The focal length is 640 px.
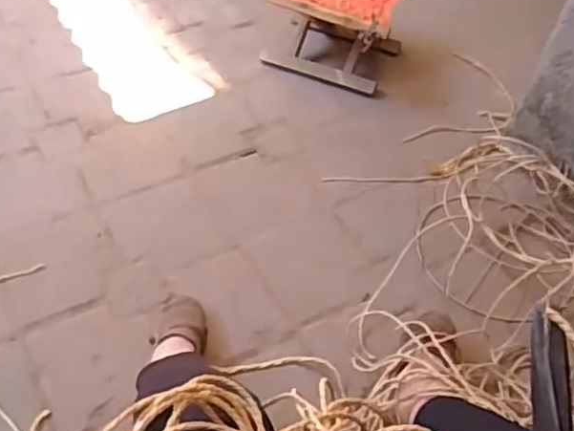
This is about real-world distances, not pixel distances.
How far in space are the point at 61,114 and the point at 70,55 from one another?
230 mm

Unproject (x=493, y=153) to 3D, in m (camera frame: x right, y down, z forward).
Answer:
(0.430, -0.132, 1.387)

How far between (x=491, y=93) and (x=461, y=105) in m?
0.108

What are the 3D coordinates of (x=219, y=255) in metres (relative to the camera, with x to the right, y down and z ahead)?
(-0.129, 0.073, 1.160)

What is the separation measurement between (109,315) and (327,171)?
55.1 centimetres

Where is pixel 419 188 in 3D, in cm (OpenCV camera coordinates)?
(26.0, -5.4, 129.8)

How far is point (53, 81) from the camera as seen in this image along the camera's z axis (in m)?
1.460

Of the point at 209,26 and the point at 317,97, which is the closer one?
the point at 317,97

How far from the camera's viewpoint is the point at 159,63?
152.8 centimetres

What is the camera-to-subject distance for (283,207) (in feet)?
4.197

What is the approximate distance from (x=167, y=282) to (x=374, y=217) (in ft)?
1.385

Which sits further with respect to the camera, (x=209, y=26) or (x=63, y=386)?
(x=209, y=26)

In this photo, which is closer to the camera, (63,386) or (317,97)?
(63,386)

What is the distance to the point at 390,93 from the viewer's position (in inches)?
60.36

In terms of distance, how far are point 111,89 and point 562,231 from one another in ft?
3.354

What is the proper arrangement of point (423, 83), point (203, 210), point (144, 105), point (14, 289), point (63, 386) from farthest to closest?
point (423, 83)
point (144, 105)
point (203, 210)
point (14, 289)
point (63, 386)

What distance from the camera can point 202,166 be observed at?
4.407 feet

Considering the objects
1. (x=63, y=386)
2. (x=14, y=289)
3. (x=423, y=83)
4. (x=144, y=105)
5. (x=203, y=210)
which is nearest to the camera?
(x=63, y=386)

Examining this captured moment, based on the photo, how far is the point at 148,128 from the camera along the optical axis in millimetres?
1380

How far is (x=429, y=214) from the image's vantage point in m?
1.300

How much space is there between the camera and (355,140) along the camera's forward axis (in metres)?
1.387

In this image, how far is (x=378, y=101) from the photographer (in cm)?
150.6

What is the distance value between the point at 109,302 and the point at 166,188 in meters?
0.296
